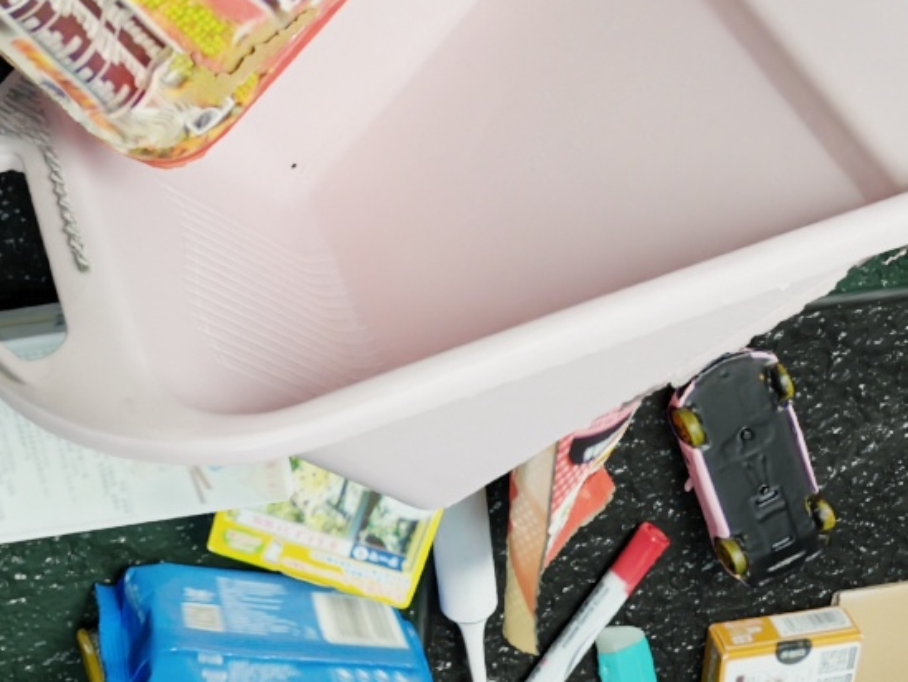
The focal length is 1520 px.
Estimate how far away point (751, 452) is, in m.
0.671
